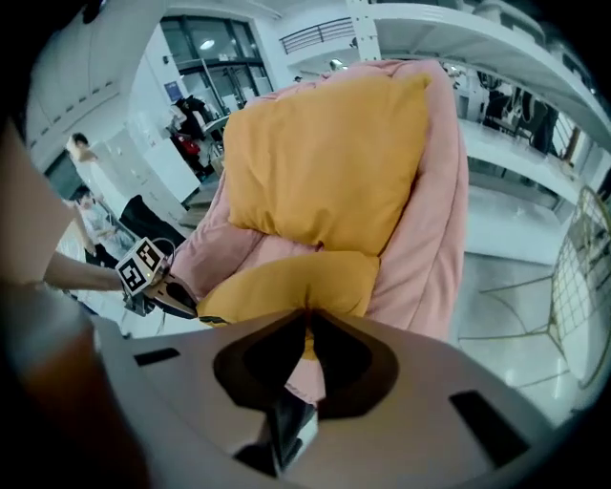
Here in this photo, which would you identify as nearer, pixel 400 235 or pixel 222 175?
pixel 400 235

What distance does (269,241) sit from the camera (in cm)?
48.2

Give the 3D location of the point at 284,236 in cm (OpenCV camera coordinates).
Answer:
(-6.3, -1.4, 35.3)

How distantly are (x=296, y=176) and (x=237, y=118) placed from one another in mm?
281

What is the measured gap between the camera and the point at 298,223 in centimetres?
28.2

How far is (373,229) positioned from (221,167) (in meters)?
2.253

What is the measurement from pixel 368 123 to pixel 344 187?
10.5 cm

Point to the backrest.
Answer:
(443, 124)

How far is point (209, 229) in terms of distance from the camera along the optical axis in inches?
15.19

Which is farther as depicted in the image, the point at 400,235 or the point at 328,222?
the point at 328,222

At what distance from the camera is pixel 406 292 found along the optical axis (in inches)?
6.13

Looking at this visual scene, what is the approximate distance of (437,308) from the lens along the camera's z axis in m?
0.127

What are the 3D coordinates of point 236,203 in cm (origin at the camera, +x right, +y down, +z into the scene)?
(-20.7, -10.6, 37.0)

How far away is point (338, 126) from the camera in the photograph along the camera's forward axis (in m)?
0.188

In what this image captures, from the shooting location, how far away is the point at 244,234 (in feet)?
1.469

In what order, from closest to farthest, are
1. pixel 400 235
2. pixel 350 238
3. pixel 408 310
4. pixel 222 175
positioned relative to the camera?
pixel 408 310, pixel 400 235, pixel 350 238, pixel 222 175

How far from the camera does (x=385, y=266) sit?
0.649 feet

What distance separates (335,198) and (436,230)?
15.5 cm
